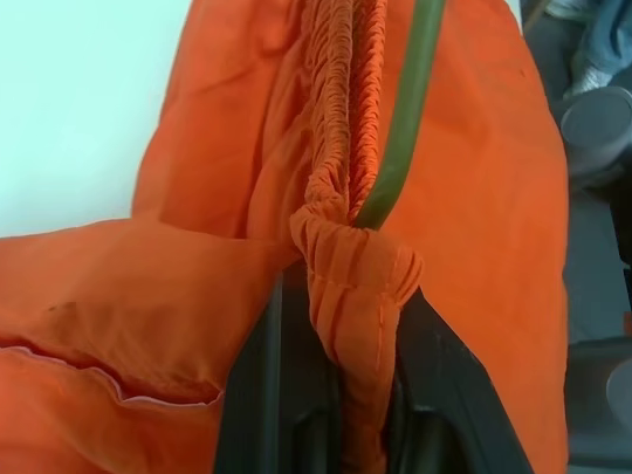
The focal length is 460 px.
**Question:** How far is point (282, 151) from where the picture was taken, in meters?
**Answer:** 0.136

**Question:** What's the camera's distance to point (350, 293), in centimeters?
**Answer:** 6.2

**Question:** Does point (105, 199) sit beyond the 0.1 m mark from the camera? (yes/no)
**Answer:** yes

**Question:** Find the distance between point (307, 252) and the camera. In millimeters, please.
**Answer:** 69

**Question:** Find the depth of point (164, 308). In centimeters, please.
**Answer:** 9.4

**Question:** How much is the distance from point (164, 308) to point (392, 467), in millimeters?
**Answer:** 54

